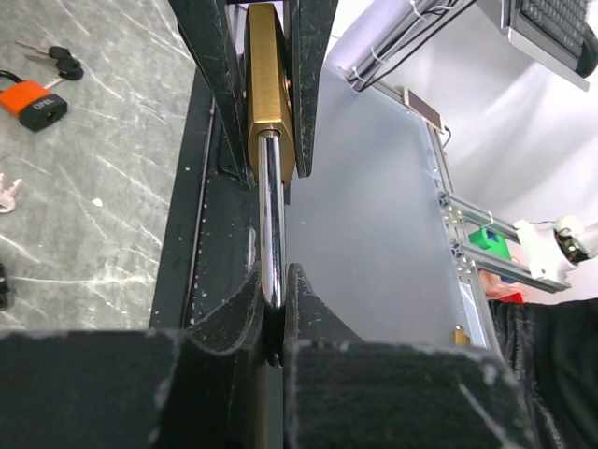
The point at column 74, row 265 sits 34.1 centimeters from the camera.
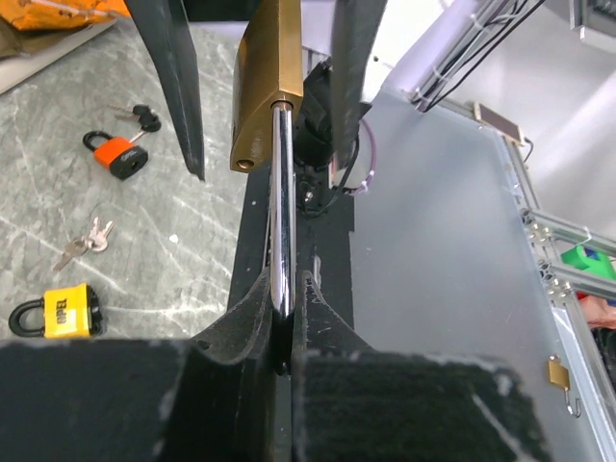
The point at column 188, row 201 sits 46.3 centimeters from the camera.
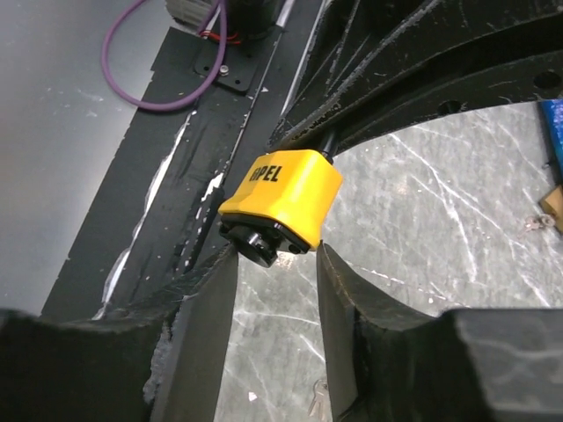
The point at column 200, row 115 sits 40.9 centimeters from the camera.
